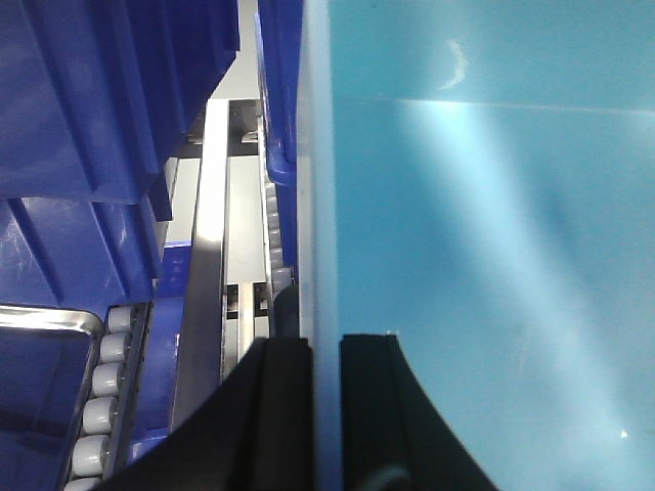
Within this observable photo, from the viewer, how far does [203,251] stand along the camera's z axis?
0.534m

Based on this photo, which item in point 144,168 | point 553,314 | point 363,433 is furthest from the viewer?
point 144,168

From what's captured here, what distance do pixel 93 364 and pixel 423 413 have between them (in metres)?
0.445

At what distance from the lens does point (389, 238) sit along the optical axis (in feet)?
0.680

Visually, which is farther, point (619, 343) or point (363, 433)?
point (619, 343)

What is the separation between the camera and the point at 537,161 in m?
0.218

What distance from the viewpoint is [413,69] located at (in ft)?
0.691

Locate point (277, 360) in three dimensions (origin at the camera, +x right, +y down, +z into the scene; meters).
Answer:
(-0.007, 0.026, 0.097)

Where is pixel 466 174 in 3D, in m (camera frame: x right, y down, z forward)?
(0.065, -0.022, 0.217)

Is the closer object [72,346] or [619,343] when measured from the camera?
[619,343]

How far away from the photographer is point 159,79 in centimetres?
35.6

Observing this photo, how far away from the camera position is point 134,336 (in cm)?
48.2

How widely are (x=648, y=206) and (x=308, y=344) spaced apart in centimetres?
20.0

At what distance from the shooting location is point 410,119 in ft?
0.735

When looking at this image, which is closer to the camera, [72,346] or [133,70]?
[133,70]

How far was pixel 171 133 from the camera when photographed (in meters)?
0.392

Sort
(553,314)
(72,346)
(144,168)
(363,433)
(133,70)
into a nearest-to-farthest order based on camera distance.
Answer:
1. (363,433)
2. (553,314)
3. (133,70)
4. (144,168)
5. (72,346)

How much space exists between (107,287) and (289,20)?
29.7cm

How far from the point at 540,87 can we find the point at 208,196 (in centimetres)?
44.1

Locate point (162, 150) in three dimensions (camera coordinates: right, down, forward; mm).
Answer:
(-109, -54, 367)

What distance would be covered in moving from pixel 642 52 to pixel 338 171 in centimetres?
14.5

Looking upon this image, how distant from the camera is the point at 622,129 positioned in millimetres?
231

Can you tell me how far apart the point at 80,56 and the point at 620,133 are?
0.280m
